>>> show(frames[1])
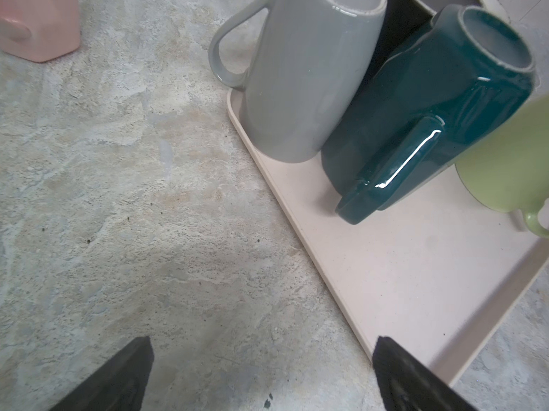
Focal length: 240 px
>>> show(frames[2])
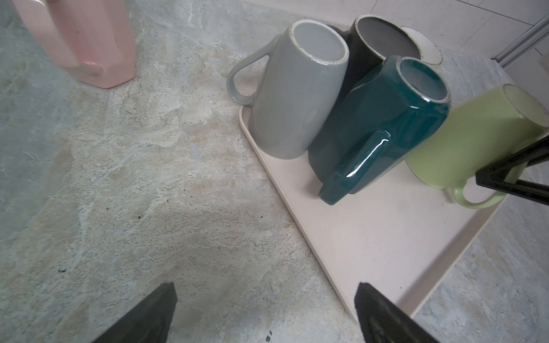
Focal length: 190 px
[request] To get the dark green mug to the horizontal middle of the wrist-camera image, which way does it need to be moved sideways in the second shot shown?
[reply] left
